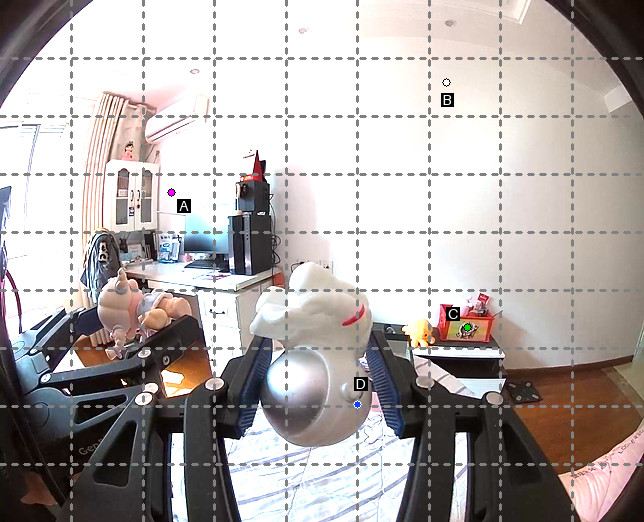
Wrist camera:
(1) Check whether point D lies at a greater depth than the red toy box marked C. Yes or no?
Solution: No
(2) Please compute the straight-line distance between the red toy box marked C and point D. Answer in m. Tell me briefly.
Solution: 1.46 metres or so.
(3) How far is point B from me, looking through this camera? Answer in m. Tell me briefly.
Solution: Estimated at 1.16 metres.
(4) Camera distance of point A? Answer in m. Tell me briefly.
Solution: Point A sits about 2.04 metres away.
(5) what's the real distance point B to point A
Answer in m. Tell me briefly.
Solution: Looks like 2.55 metres.
